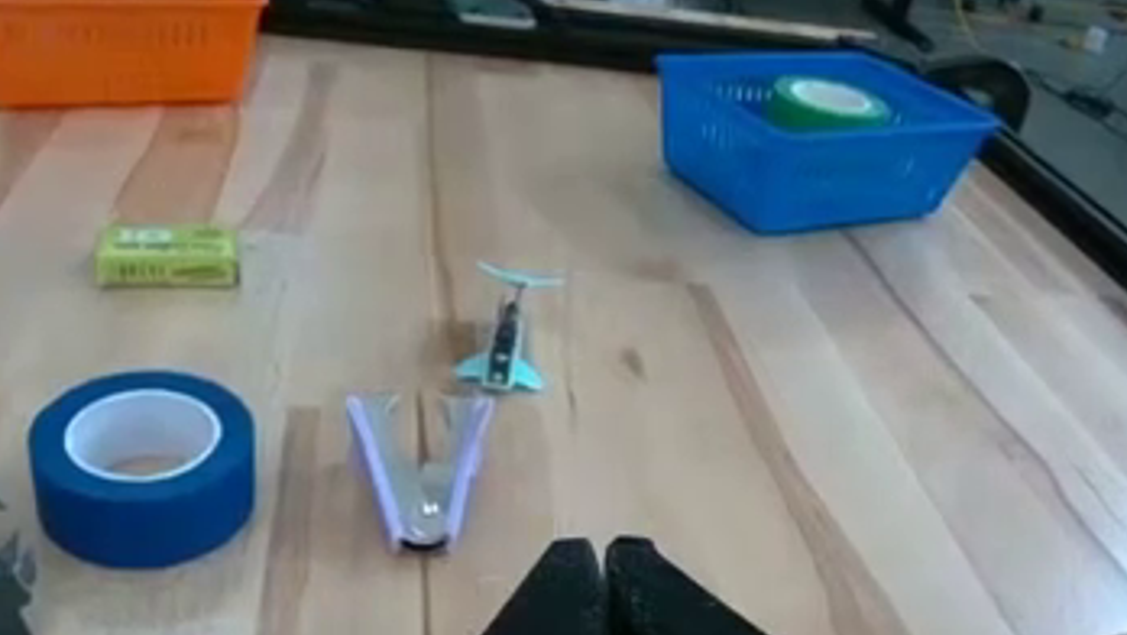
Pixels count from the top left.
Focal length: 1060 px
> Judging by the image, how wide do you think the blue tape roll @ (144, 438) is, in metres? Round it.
0.06
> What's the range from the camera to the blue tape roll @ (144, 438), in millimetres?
297
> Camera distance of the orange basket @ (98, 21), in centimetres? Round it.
51
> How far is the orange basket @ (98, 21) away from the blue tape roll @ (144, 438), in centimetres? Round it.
31
